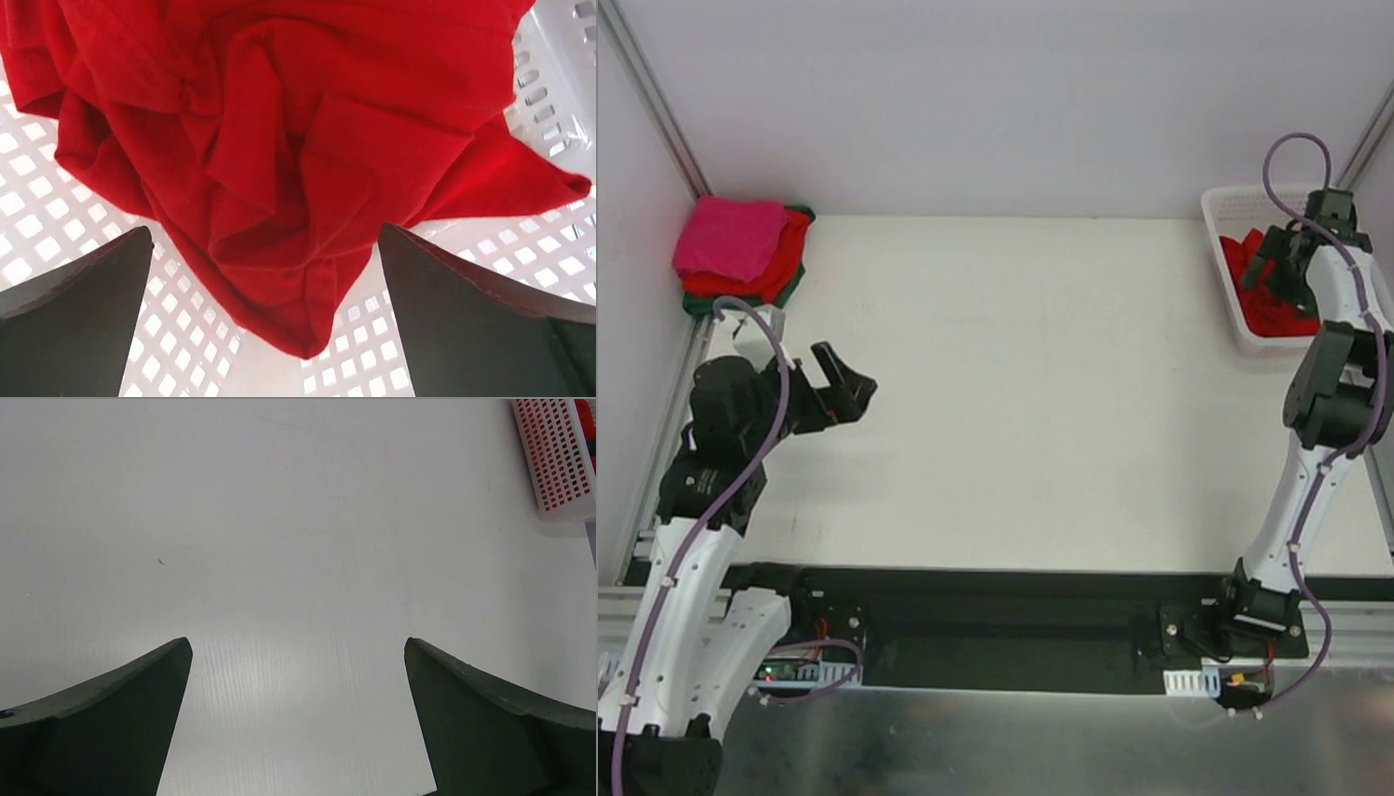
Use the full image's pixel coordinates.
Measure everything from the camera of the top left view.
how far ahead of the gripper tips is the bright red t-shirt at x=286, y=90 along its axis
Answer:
3.4 cm
